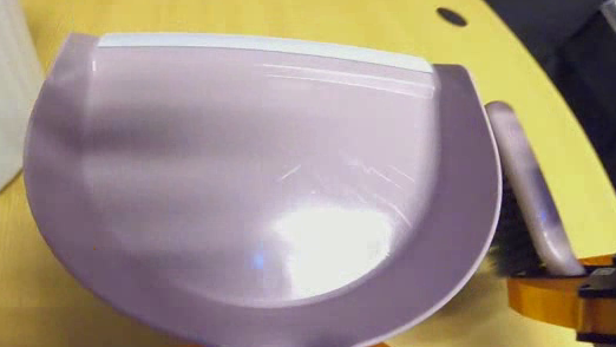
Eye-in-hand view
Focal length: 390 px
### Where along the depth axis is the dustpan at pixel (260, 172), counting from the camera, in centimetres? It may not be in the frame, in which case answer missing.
16.0

